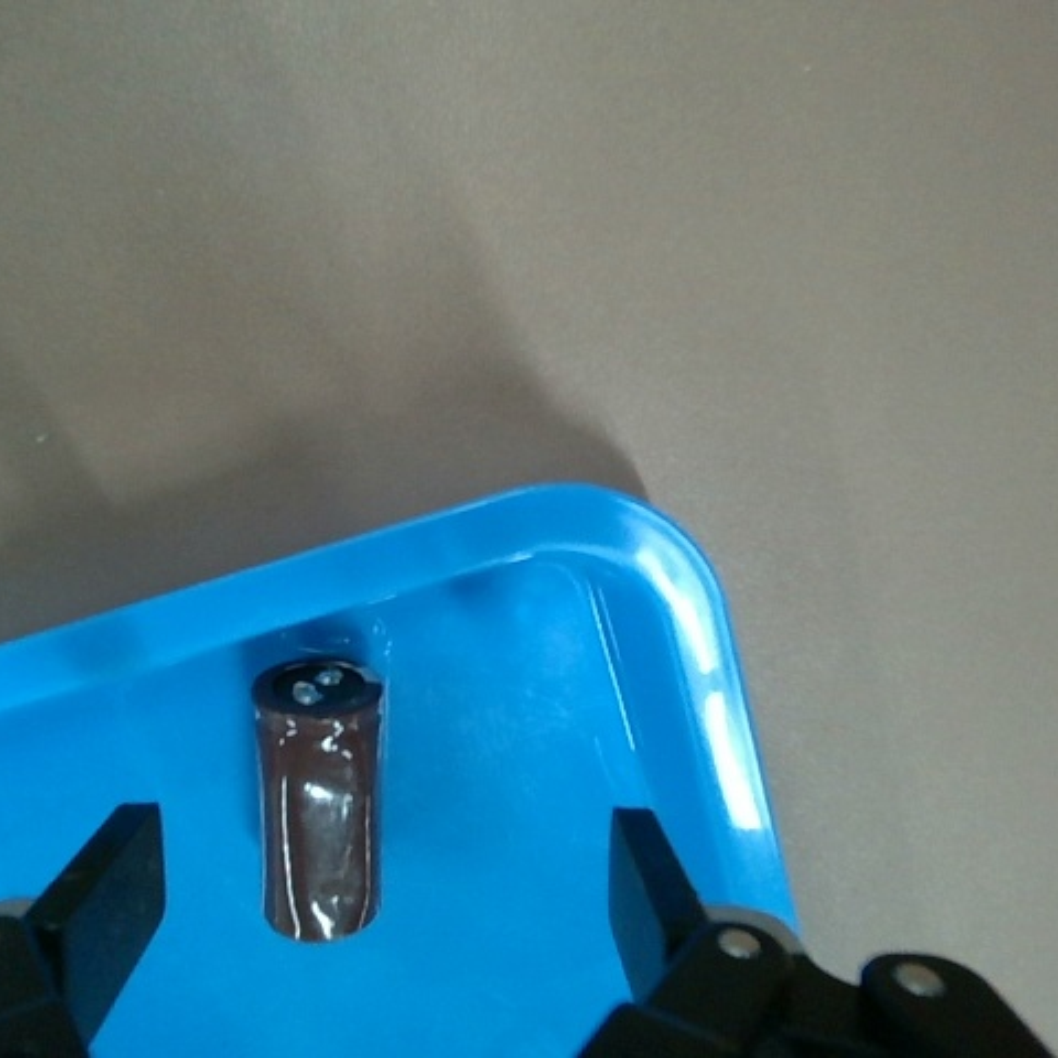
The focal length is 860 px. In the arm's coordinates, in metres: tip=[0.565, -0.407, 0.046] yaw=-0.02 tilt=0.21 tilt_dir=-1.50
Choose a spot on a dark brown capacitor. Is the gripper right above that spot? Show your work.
Dark brown capacitor: pixel (322, 805)
Going straight down, the gripper lands at: (391, 765)
Error right in the picture ~ -0.015 m
Error up in the picture ~ -0.004 m
Picture right, in the arm's axes = (cos(yaw), sin(yaw)) = (cos(-0.02), sin(-0.02)) = (1.000, -0.020)
Picture up, in the arm's axes = (-sin(yaw), cos(yaw)) = (0.020, 1.000)
Move = error right * picture right + error up * picture up = -0.015 * (1.000, -0.020) + (-0.004) * (0.020, 1.000) = (-0.015, -0.004) m
Target = tip + move = (0.565, -0.407) + (-0.015, -0.004) = (0.550, -0.411) m
Distance to move = sqrt((-0.015)**2 + (-0.004)**2) = 0.016 m
Lined up (within 0.02 m)? 0.016 < 0.02, so yes
